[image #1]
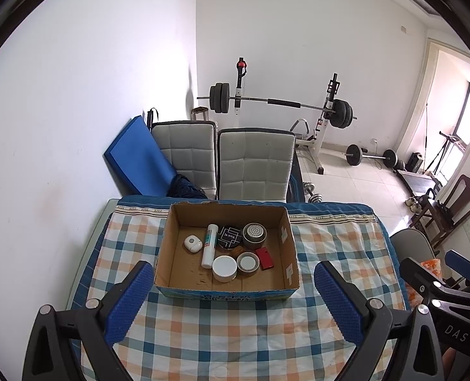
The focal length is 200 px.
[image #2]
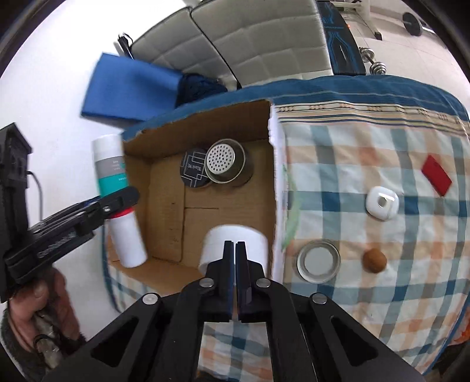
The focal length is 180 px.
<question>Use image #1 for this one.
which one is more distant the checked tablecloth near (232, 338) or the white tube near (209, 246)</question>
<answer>The white tube</answer>
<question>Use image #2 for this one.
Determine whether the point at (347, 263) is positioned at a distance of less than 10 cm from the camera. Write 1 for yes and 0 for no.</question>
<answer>0</answer>
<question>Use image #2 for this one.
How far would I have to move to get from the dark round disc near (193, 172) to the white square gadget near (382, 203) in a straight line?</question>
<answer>32.0 cm</answer>
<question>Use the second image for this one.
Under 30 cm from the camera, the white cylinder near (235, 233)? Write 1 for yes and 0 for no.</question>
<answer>1</answer>
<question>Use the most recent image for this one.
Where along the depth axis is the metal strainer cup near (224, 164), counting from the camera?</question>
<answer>25.5 cm</answer>
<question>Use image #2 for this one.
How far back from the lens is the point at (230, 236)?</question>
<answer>14.1 cm</answer>
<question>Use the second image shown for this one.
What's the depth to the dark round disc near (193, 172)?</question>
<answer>32.5 cm</answer>
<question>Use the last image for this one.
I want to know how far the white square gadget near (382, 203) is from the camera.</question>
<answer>19.4 cm</answer>
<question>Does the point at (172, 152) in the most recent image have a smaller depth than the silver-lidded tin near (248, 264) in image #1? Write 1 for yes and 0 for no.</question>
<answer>1</answer>
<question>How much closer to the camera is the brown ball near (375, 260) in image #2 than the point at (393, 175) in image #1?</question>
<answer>206.8 cm</answer>
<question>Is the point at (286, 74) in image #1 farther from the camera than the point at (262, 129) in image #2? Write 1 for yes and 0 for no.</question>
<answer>1</answer>
